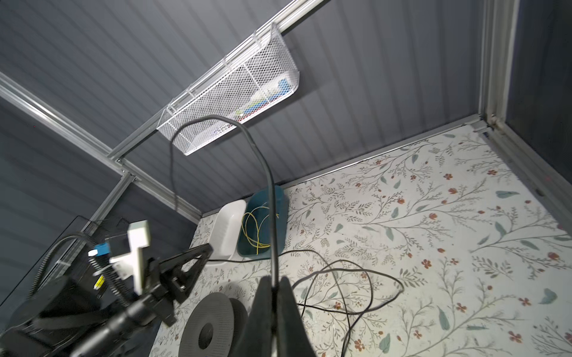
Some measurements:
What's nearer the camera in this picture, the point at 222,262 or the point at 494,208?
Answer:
point at 494,208
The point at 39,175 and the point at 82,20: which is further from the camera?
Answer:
point at 39,175
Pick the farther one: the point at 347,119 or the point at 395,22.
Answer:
point at 347,119
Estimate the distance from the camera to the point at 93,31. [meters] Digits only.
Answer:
0.509
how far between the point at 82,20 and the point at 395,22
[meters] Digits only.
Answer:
0.742
